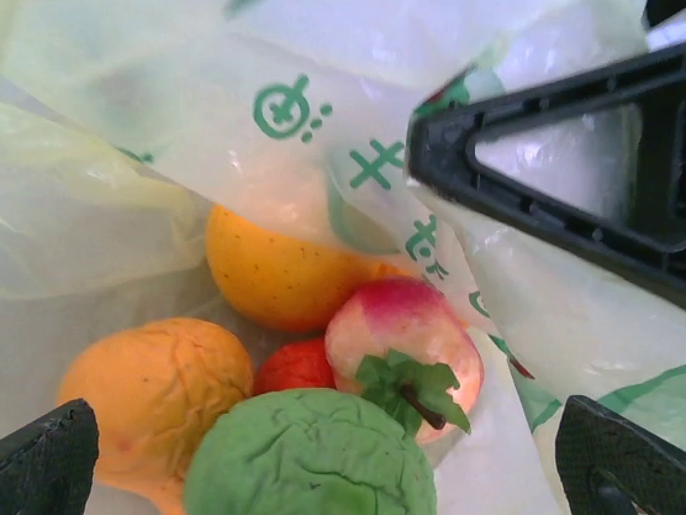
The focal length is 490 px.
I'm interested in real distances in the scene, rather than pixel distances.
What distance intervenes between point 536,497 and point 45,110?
350 mm

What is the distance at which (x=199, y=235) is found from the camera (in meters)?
0.24

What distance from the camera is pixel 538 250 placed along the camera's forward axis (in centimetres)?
11.9

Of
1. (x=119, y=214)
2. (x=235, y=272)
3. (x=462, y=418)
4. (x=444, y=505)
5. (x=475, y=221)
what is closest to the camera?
(x=475, y=221)

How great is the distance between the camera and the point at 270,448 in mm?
119

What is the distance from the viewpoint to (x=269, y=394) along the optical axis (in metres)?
0.14

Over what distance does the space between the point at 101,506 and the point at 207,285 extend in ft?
0.33

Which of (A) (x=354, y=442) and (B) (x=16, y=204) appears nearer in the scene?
(A) (x=354, y=442)

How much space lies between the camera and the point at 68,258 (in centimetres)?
20.0

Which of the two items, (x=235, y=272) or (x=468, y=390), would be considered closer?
(x=468, y=390)

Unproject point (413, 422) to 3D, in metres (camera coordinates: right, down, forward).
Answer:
(0.023, 0.053, 0.157)

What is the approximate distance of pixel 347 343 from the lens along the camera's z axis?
0.546ft

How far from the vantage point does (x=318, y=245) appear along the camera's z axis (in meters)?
0.18

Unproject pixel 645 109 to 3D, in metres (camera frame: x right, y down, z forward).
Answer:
(0.075, -0.037, 0.123)

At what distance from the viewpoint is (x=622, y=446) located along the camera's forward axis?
0.08 m

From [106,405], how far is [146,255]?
9.0cm

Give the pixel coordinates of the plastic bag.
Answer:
(111, 143)

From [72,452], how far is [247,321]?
152 mm
